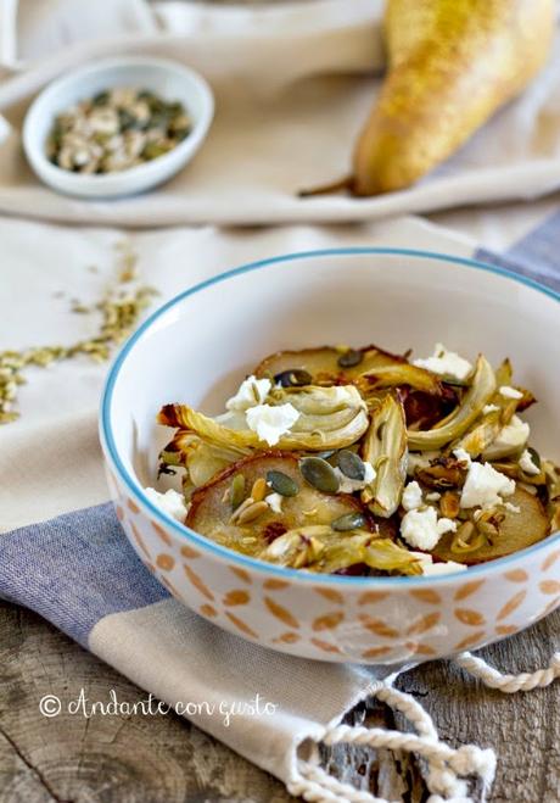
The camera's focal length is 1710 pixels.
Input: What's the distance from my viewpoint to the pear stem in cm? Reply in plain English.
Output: The range from the camera to the pear stem is 75 cm.
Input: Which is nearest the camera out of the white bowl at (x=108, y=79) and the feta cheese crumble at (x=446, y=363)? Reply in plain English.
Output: In this photo, of the white bowl at (x=108, y=79) and the feta cheese crumble at (x=446, y=363), the one closer to the camera is the feta cheese crumble.
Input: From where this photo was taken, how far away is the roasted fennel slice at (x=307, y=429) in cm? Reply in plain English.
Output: In this image, the depth of the roasted fennel slice at (x=307, y=429) is roughly 54 cm.
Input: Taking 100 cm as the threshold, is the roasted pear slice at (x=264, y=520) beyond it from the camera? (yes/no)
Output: no
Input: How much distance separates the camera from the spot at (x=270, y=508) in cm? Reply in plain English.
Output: Looking through the camera, the spot at (x=270, y=508) is about 51 cm away.
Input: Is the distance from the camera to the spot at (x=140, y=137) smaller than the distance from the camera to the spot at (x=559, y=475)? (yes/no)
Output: no
